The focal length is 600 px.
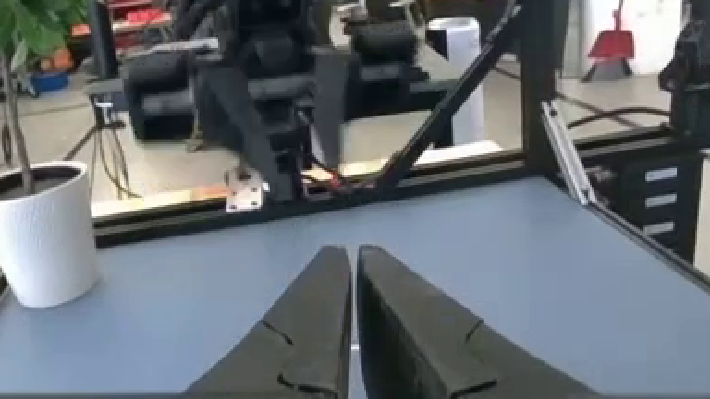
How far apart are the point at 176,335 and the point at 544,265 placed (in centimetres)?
38.1

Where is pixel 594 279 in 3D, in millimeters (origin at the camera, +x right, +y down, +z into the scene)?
(231, 77, 613)

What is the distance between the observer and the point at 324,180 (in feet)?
2.81

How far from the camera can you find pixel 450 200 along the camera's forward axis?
819 mm

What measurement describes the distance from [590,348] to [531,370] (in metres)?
0.50

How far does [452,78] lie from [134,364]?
85.4cm

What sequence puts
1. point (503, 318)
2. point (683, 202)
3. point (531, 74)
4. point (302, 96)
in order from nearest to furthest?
point (302, 96) → point (503, 318) → point (531, 74) → point (683, 202)

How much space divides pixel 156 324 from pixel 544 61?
0.58 metres

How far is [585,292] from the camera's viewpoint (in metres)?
0.59

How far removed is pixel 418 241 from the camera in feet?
2.36

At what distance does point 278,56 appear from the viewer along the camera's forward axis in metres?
0.36

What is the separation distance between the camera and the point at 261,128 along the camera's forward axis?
0.36 metres

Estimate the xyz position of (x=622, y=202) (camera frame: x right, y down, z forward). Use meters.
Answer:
(0.376, 0.002, 0.888)

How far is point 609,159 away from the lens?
2.865 ft

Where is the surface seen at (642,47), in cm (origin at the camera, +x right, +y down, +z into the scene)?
(194.4, -104.5, 420.7)

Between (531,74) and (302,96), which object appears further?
(531,74)

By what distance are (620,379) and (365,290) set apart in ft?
1.51

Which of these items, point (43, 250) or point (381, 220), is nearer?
point (43, 250)

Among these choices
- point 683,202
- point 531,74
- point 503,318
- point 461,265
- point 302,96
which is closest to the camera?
point 302,96

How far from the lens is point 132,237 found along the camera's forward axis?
0.79 meters

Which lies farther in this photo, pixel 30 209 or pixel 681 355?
pixel 30 209

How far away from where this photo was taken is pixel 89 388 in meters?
0.52

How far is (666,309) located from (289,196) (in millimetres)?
456
